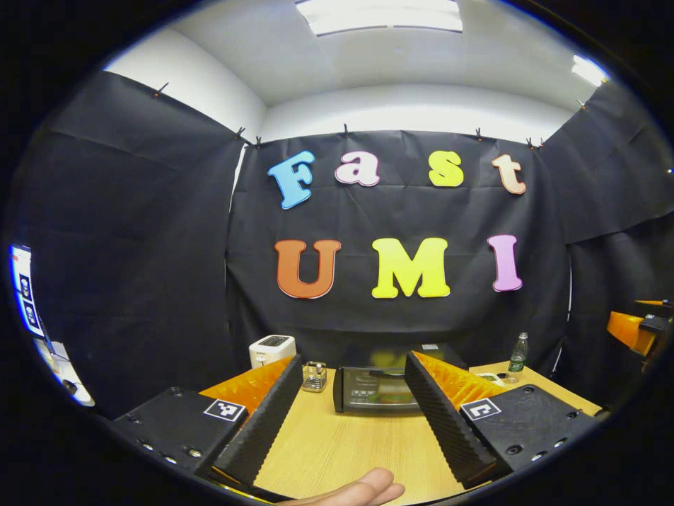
[request] what is distance of point (345, 98) to the camera
A rough figure will do.
[reply] About 135 cm
[request] what is distance of the oven located at (377, 388) to the camera
A rough figure will do.
[reply] About 43 cm
[request] what is distance of point (251, 213) to the camera
A rough figure will do.
[reply] About 104 cm
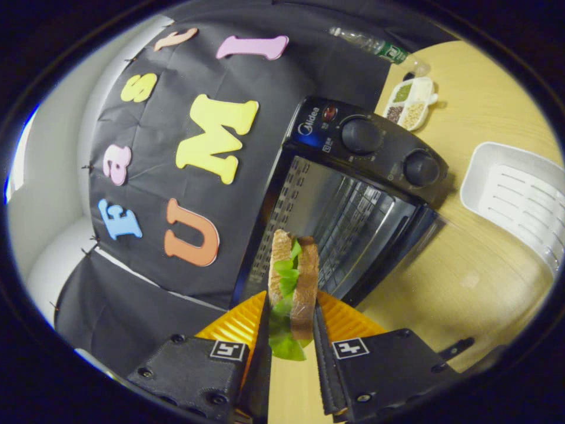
[request] what is distance of the small divided dish located at (409, 103) to the camera
A rough figure will do.
[reply] About 24 cm
[request] what is distance of the black electric oven located at (374, 147) to the camera
A rough figure will do.
[reply] About 14 cm
[request] what is distance of point (215, 253) to the camera
A rough figure will do.
[reply] About 73 cm
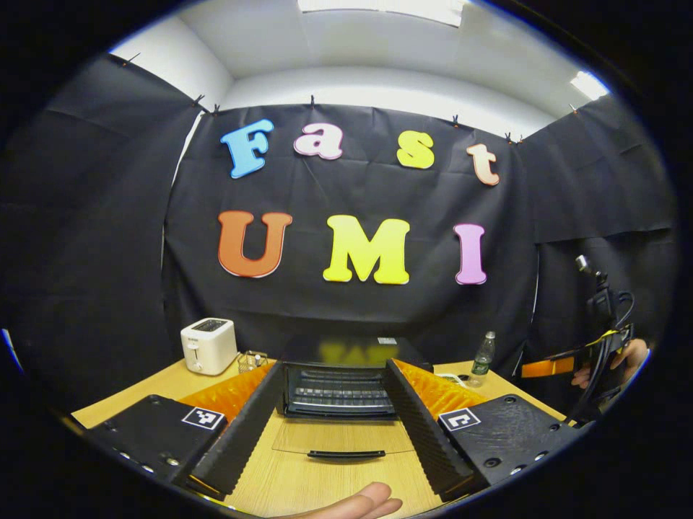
[request] what is distance of point (227, 349) to the camera
A rough figure will do.
[reply] About 60 cm
[request] what is distance of point (217, 177) to the camera
A rough figure will do.
[reply] About 81 cm
[request] what is distance of point (318, 135) to the camera
A rough figure will do.
[reply] About 90 cm
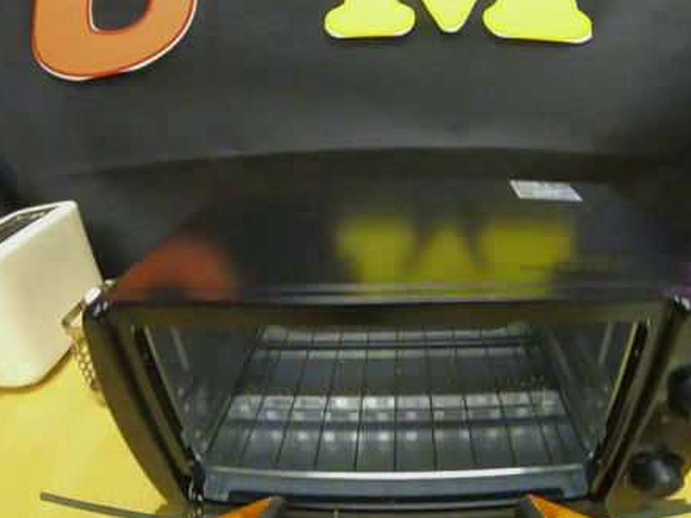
[request] what is distance of point (646, 126) to the camera
A rough figure will do.
[reply] About 54 cm
[request] what is distance of the white toaster located at (8, 292) to the camera
A rough figure will do.
[reply] About 40 cm
[request] what is distance of point (382, 218) to the camera
A rough figure will do.
[reply] About 28 cm
